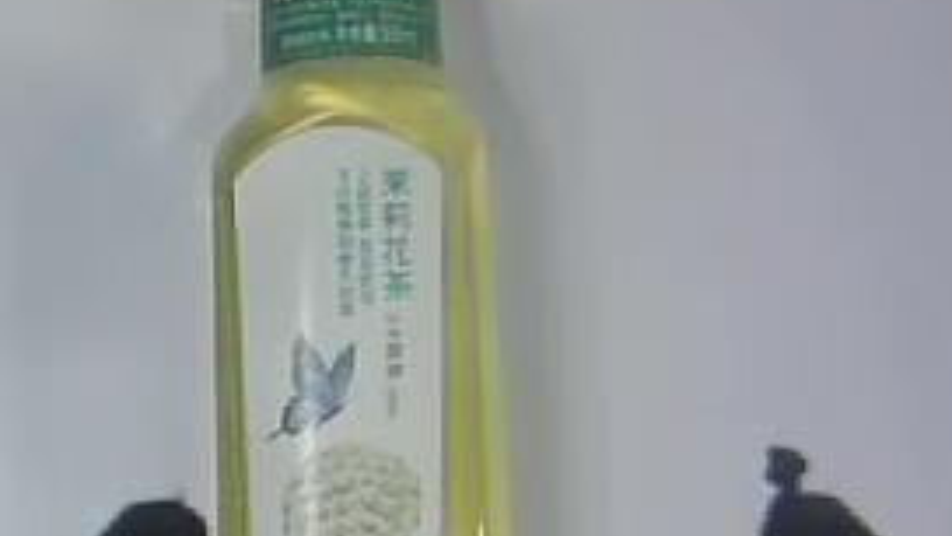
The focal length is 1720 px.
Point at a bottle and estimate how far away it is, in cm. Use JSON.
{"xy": [362, 422], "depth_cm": 35.3}
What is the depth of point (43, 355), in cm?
42.3
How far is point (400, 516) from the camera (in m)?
0.350
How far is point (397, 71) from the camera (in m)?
0.379
